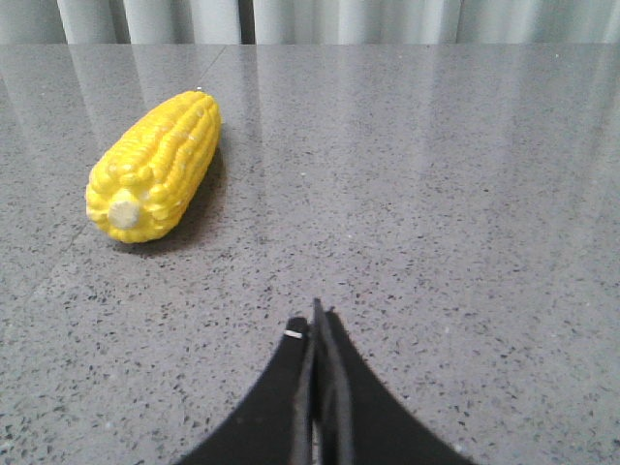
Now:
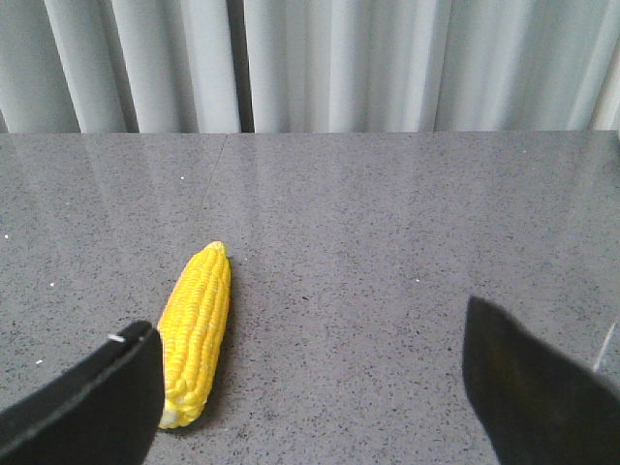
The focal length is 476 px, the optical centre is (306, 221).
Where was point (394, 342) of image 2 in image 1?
[418, 185]
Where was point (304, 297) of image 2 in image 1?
[308, 152]
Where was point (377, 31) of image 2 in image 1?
out of view
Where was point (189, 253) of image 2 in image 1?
hidden
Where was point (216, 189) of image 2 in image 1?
[211, 79]
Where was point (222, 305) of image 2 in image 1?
[207, 132]
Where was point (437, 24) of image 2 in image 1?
out of view
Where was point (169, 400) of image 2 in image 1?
[128, 190]
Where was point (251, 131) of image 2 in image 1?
[253, 43]
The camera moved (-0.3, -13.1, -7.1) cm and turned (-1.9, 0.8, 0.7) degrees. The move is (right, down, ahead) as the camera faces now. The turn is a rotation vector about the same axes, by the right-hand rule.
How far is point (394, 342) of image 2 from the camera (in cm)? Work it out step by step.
Match in image 1: (418, 185)
Lens distortion: small
Corrected for the turn = (418, 185) rotated by (1.9, -0.8, -0.7) degrees = (411, 168)
Parallax in y = 168 - 342 = -174 px
Pixels from centre = 168 - 221 = -53 px
Depth = (focal length * move down - pixels from centre * move ahead) / parallax = (476 * (-13.1) - (-53) * (-7.1)) / (-174) = (-6235.6 - 376.3) / (-174) = -6611.9 / (-174) = 38.0 cm
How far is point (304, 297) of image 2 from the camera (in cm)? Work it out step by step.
Match in image 1: (308, 152)
Lens distortion: small
Corrected for the turn = (308, 152) rotated by (1.9, -0.8, -0.7) degrees = (300, 136)
Parallax in y = 136 - 297 = -161 px
Pixels from centre = 136 - 221 = -85 px
Depth = (focal length * move down - pixels from centre * move ahead) / parallax = (476 * (-13.1) - (-85) * (-7.1)) / (-161) = (-6235.6 - 603.5) / (-161) = -6839.1 / (-161) = 42.5 cm
